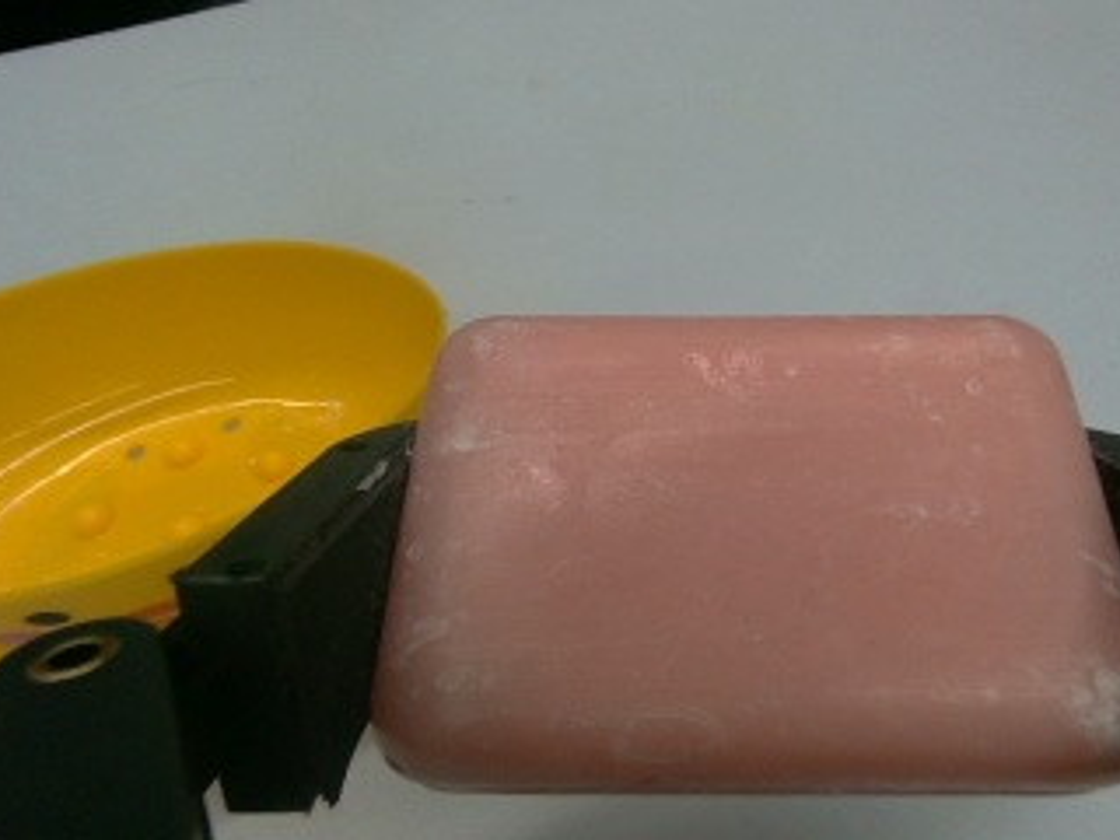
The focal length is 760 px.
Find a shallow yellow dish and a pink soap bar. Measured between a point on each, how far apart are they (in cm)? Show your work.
Shallow yellow dish: pixel (141, 383), depth ≈ 16.8 cm
Pink soap bar: pixel (761, 582), depth ≈ 7.3 cm
Difference across the image ≈ 12.8 cm
Depth difference = 16.8 − 7.3 = 9.5 cm
Straight-line distance = √(difference across the image² + depth difference²) = √(12.8² + 9.5²) = 15.9 cm
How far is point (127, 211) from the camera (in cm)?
25.2
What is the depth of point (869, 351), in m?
0.085
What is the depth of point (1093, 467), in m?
0.081
